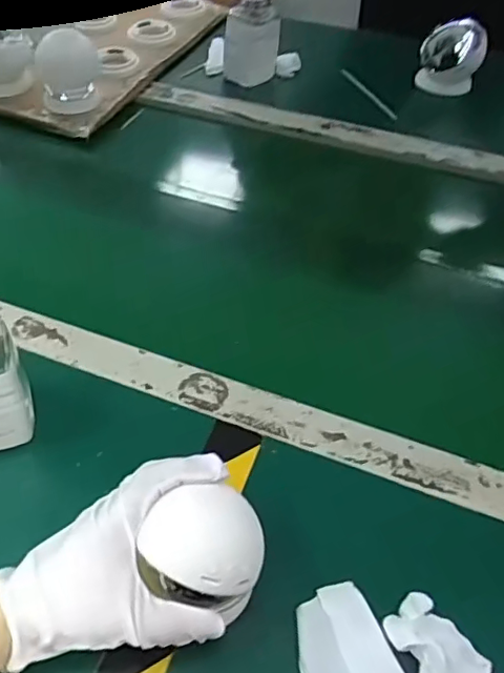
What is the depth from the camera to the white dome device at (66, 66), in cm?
73.8
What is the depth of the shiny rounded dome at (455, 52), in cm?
78.9
